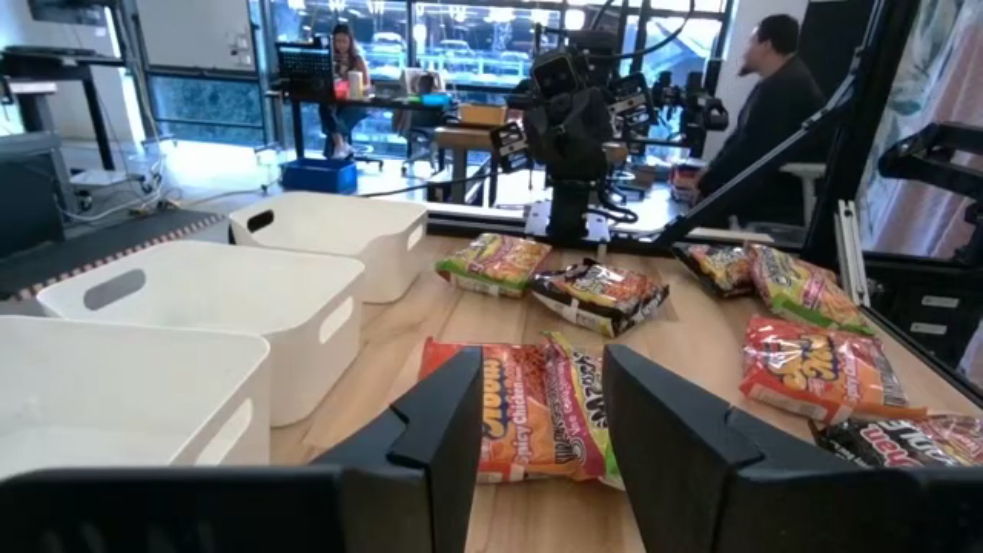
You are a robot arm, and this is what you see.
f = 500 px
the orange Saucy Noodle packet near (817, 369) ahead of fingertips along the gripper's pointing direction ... 0.265 meters
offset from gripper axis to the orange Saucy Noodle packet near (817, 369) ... 0.257 meters right, 0.153 meters down
